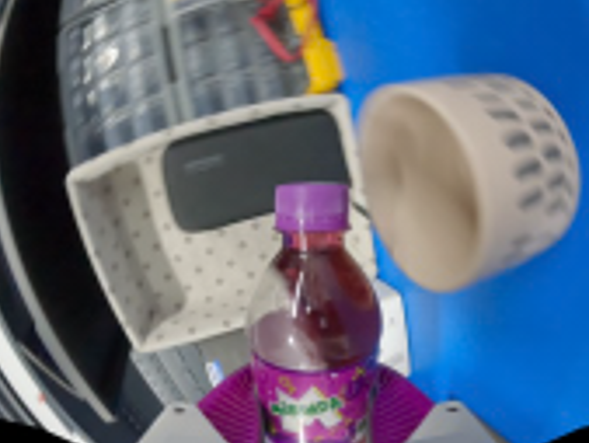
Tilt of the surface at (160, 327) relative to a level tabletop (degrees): 87
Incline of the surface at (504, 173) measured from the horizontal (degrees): 86
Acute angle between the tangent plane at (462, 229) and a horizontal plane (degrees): 84
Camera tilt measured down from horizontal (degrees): 11
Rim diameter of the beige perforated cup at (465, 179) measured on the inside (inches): 3.4
